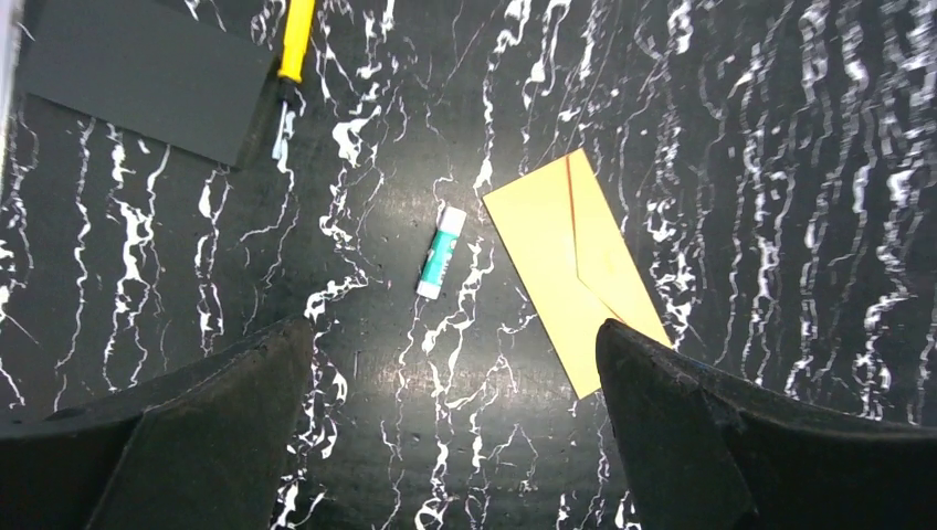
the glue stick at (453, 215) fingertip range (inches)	11.1
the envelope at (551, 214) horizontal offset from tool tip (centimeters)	9.0 right
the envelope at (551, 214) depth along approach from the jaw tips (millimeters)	249
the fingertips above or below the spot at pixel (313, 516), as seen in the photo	above
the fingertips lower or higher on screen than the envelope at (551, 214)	lower
